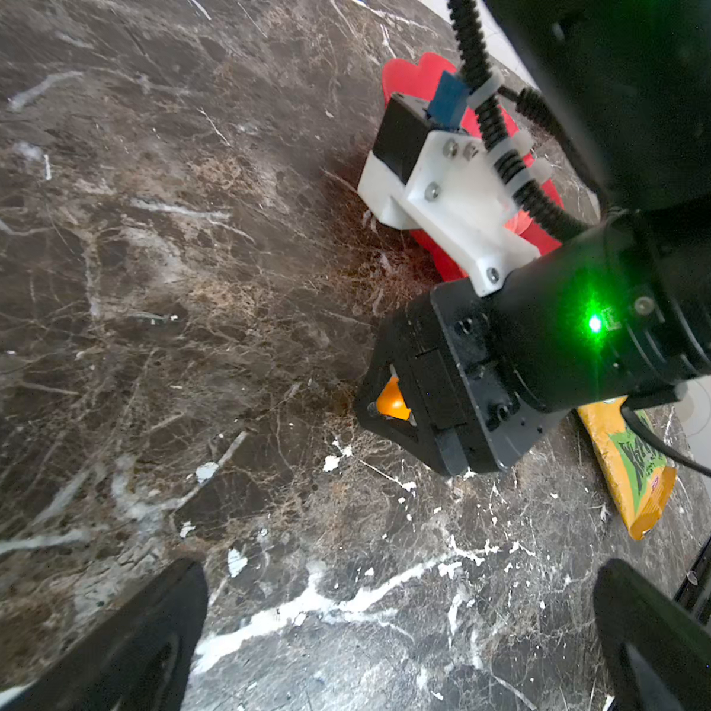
Looking down the gripper's axis, how far ahead of the tips is the yellow-green snack bag near <630, 469>? No need to be exact.

244 millimeters.

Quick one: lateral offset from the jaws to the yellow-green snack bag near <630, 469>? No need to be exact.

Right: 231 millimeters.

